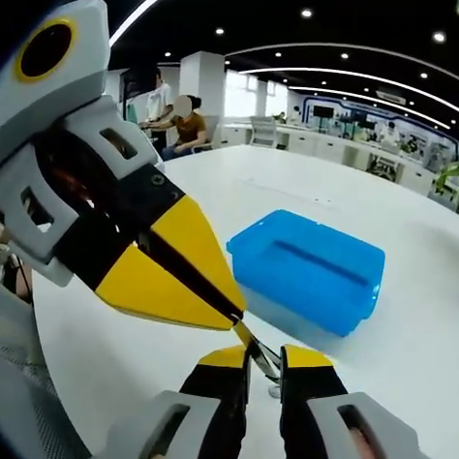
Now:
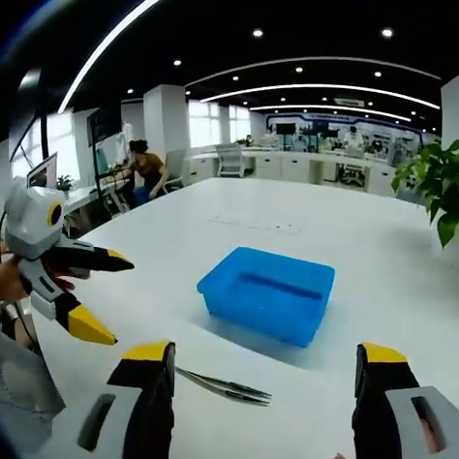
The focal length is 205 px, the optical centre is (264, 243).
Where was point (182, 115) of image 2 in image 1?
[219, 84]
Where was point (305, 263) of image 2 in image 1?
[353, 240]
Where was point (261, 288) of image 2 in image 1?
[298, 260]
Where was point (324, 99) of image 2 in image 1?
[366, 90]
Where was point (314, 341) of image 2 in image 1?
[354, 331]
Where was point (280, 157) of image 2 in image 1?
[315, 138]
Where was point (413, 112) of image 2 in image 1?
[453, 121]
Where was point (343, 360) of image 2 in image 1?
[380, 358]
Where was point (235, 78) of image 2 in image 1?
[278, 55]
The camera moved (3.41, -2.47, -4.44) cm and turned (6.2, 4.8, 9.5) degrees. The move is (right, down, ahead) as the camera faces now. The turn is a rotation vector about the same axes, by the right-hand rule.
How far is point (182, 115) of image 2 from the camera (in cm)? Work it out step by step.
Match in image 1: (219, 84)
Lens distortion: too large to triangulate
Depth by eye ≈ 374.6 cm
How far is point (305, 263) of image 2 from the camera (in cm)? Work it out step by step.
Match in image 1: (353, 240)
Lens distortion: too large to triangulate
Depth by eye ≈ 31.2 cm
